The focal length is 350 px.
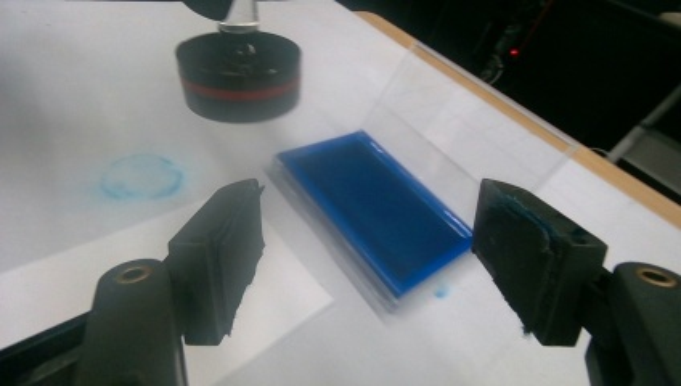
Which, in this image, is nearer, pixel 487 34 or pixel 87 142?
pixel 87 142

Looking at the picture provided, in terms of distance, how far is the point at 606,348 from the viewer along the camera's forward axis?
0.205 feet

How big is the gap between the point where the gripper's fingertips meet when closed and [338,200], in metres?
0.125

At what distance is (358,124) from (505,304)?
0.653 feet

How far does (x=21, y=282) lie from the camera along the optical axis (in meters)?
0.171

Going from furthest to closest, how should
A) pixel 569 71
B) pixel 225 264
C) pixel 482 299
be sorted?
pixel 569 71, pixel 482 299, pixel 225 264

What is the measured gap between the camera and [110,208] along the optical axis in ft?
0.694

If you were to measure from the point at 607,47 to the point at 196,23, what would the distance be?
5.258ft

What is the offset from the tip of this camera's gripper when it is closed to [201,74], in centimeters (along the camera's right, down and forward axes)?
(-6.2, -5.2, 2.1)

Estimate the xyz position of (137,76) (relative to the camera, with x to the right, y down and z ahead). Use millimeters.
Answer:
(-183, -105, 313)

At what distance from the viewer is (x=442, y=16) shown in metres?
1.614

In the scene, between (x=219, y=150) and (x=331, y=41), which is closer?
(x=219, y=150)

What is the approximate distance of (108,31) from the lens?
358 millimetres

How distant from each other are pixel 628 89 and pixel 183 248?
5.791 ft

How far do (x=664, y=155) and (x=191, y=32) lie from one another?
168.2cm

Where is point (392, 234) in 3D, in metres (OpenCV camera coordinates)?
(0.034, 0.027, 0.227)

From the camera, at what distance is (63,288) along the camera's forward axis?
173 mm

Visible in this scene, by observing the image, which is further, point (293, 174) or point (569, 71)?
point (569, 71)

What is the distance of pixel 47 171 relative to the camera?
220 mm

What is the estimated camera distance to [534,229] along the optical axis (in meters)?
0.076

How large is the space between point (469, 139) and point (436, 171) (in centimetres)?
8.3

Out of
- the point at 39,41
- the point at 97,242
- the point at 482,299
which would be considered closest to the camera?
the point at 97,242

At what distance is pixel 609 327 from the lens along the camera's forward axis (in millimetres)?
62

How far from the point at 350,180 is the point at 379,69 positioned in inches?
9.30

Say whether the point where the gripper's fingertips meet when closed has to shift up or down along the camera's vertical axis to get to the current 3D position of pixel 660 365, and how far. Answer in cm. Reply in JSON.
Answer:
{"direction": "down", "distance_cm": 1.6}

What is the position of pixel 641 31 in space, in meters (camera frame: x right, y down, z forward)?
(1.109, -0.592, 1.276)

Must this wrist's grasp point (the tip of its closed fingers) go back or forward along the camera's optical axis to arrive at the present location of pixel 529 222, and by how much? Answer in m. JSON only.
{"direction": "back", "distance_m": 0.035}
